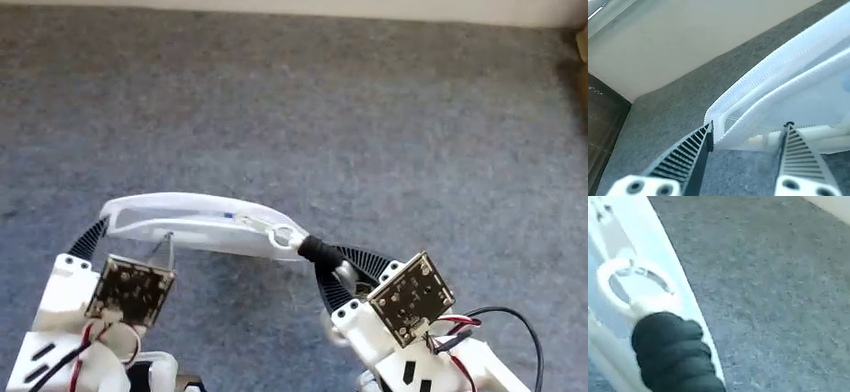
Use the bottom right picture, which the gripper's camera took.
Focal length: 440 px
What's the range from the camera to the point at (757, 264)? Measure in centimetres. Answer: 46.3 cm
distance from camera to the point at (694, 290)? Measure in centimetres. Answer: 41.8 cm
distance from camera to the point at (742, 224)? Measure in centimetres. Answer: 50.9 cm
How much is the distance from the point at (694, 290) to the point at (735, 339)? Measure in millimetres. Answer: 67 mm
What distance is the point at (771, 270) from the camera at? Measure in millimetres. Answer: 461 mm
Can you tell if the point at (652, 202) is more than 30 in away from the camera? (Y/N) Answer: N
